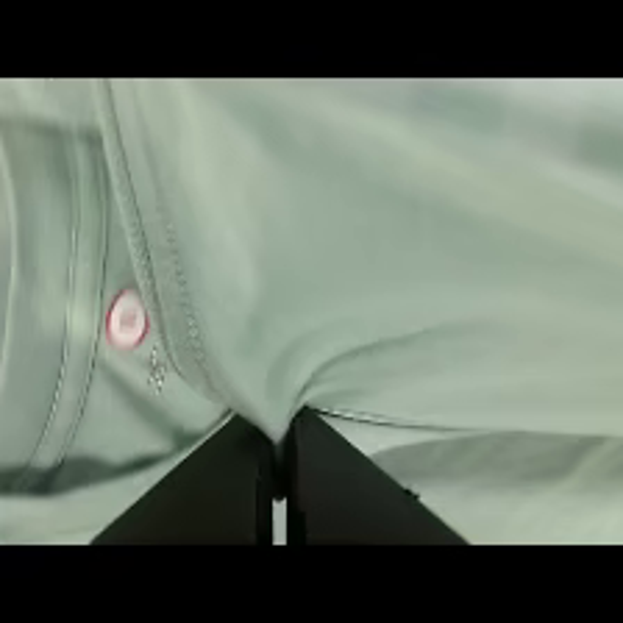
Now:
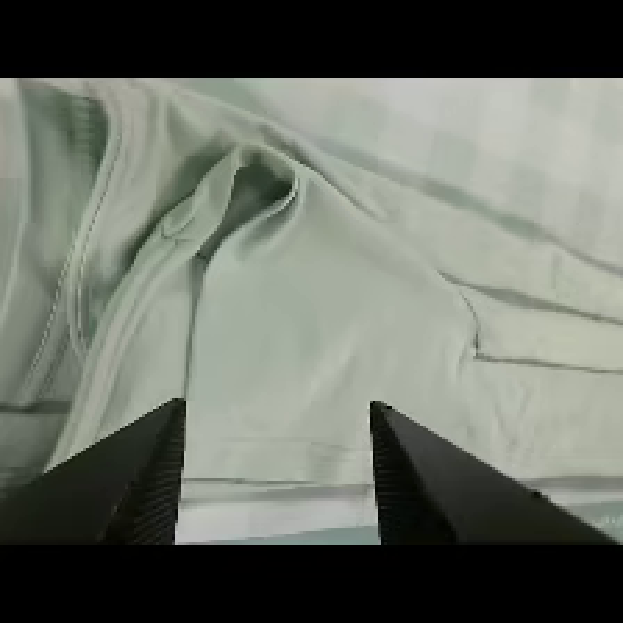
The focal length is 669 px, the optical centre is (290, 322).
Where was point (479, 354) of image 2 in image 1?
out of view
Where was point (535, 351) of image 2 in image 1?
out of view
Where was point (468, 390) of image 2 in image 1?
out of view
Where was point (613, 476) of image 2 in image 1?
out of view
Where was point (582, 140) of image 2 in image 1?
out of view
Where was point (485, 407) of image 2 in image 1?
out of view
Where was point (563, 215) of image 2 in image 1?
out of view
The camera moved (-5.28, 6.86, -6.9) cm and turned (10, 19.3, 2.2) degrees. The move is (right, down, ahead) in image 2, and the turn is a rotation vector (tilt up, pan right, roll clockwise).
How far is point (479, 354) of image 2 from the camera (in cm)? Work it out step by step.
In image 1: out of view, so can't triangulate
Depth by eye ≈ 43.3 cm
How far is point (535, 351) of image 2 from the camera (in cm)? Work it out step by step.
In image 1: out of view, so can't triangulate
Depth by eye ≈ 46.6 cm
